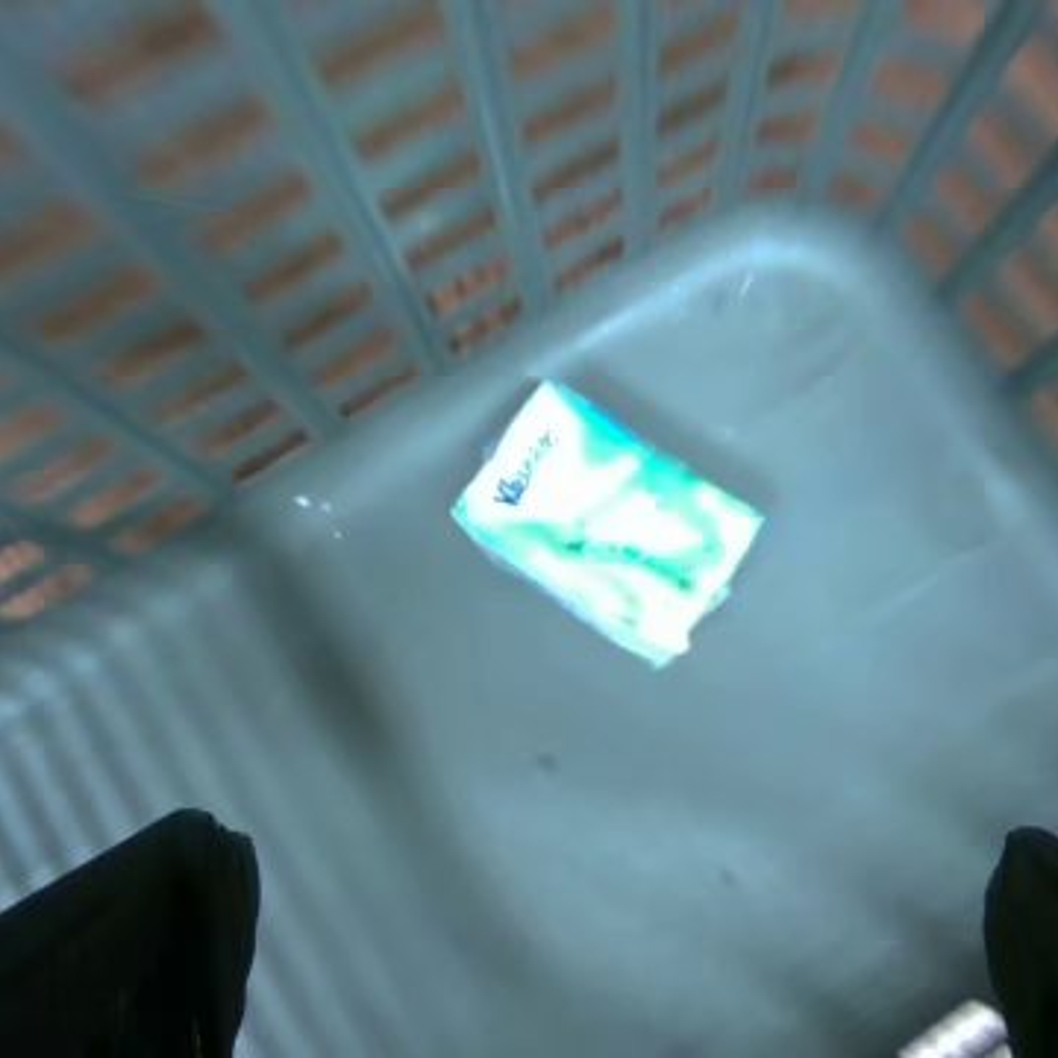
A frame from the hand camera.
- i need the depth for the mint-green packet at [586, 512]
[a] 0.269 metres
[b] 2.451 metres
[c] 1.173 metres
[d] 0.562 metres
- [a] 0.269 metres
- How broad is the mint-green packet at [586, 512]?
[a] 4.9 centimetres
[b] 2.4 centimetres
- [a] 4.9 centimetres
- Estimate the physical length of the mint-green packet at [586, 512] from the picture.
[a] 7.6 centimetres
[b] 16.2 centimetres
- [a] 7.6 centimetres
